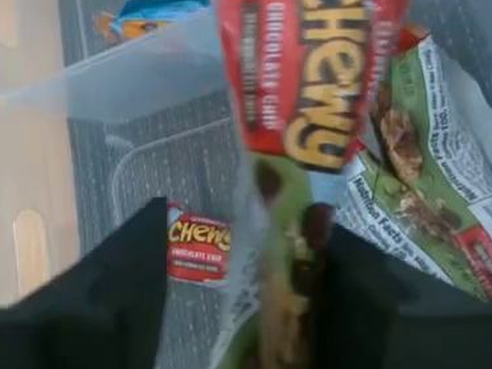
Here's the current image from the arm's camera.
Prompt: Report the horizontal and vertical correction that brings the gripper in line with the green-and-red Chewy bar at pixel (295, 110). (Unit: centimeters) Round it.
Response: 1 centimeter to the right, 4 centimeters up

